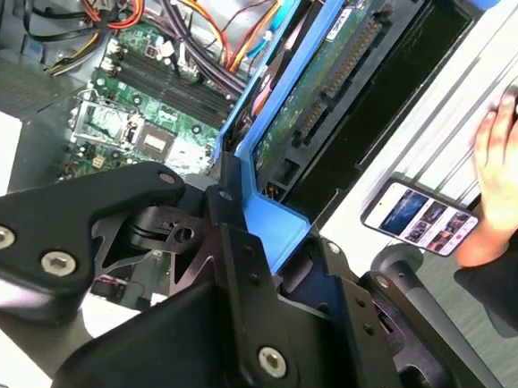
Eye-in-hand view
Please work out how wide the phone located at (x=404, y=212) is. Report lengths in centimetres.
About 7.9 centimetres.
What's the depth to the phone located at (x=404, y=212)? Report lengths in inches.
That's 19.4 inches.
